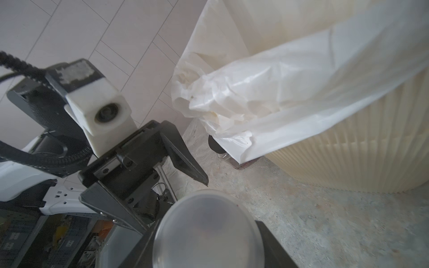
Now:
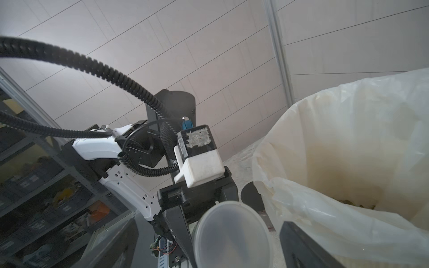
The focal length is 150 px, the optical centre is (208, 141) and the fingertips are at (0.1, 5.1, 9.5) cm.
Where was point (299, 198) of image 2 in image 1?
[219, 82]
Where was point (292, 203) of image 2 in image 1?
[212, 95]
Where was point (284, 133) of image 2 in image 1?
[210, 35]
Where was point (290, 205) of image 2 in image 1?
[211, 100]
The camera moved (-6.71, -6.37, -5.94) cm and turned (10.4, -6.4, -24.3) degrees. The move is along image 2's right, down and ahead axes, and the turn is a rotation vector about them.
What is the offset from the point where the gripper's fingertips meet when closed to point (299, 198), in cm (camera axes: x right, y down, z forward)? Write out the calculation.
In image 1: (219, 82)
Lens distortion: small, but non-square pixels can throw off triangulation
Estimated depth ≈ 15.5 cm
Right of the camera ≈ 9.4 cm
Down from the camera ≈ 5.4 cm
Offset = (right, down, depth) − fingertips = (9.4, 5.4, 15.5) − (0.1, 5.1, 9.5) = (9.3, 0.3, 6.0) cm
Between the fingers? no
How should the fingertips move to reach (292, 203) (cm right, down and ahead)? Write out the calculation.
In image 1: (212, 95)
Lens distortion: small, but non-square pixels can throw off triangulation
Estimated depth ≈ 15.7 cm
Right of the camera ≈ 8.9 cm
Down from the camera ≈ 5.9 cm
Offset = (right, down, depth) − fingertips = (8.9, 5.9, 15.7) − (0.1, 5.1, 9.5) = (8.8, 0.8, 6.2) cm
Between the fingers? no
